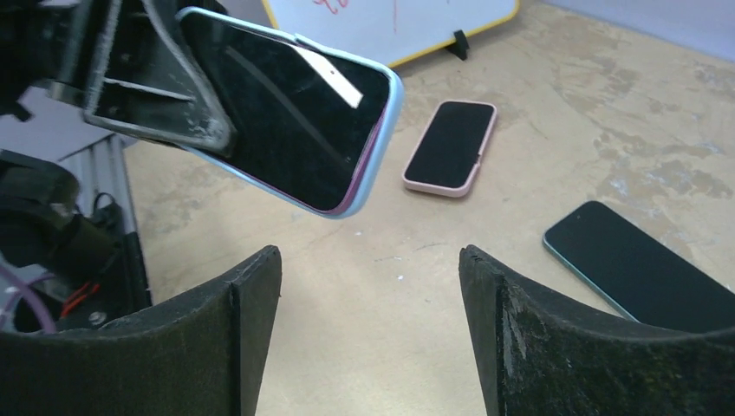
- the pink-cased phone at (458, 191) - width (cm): 7.5
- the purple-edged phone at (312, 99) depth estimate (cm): 17.9
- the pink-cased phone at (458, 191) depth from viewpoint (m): 0.390
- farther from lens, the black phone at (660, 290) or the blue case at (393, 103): black phone
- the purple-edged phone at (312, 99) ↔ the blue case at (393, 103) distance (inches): 1.6
